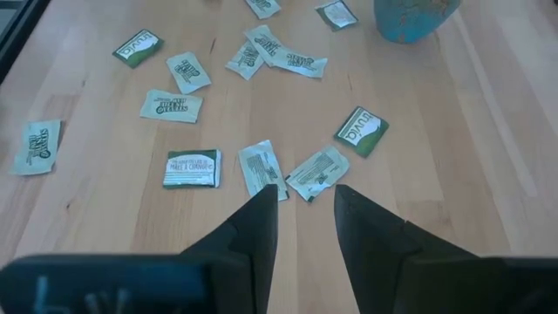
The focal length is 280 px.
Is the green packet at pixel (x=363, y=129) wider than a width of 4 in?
no

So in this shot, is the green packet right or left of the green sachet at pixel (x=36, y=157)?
right

